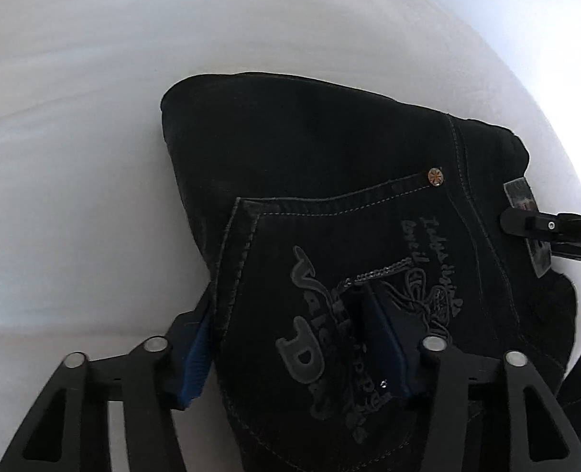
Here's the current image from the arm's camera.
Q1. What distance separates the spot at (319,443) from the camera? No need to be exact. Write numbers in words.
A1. four inches

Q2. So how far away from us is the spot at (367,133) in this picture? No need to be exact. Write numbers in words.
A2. six inches

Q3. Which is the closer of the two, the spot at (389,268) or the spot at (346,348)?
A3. the spot at (346,348)

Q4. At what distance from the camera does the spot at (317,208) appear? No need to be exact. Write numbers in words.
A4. five inches

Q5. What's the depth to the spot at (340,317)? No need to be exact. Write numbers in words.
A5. four inches

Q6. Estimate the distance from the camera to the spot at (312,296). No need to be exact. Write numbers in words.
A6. four inches

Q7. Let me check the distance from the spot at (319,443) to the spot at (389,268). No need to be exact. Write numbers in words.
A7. three inches

